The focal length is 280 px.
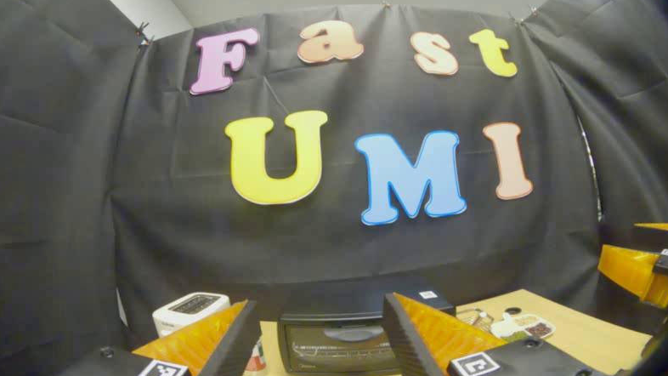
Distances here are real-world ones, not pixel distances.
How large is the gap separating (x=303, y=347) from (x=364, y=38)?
793 mm

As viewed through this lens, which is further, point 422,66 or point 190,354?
point 422,66

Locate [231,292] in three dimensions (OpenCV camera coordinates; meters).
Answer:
(-0.246, 0.294, 0.590)

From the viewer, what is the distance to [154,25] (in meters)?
1.011

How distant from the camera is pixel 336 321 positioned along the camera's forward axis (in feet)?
0.999

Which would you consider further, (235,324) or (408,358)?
(235,324)

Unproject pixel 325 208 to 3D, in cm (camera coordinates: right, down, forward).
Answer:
(-1.8, 5.3, 60.9)

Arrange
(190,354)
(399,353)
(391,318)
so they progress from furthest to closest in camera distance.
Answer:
(391,318) → (399,353) → (190,354)

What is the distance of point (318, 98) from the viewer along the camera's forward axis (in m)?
0.624

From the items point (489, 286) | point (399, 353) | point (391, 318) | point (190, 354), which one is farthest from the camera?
point (489, 286)

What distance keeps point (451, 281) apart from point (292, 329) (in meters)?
0.454

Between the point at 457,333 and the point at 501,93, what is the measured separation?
788 millimetres

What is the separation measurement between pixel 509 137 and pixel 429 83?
0.902 ft

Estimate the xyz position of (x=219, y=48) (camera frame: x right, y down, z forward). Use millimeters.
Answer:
(-323, -459, 639)

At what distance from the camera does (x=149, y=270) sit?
586 millimetres

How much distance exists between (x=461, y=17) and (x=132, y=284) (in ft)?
4.593

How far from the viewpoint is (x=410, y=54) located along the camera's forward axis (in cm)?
64.2

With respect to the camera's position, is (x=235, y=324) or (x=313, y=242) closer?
(x=235, y=324)

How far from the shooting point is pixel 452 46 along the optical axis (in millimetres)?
654

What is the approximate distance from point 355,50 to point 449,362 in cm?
74.5

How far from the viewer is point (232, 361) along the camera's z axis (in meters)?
0.086

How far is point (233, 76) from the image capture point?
635 mm

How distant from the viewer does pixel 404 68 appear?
0.638m
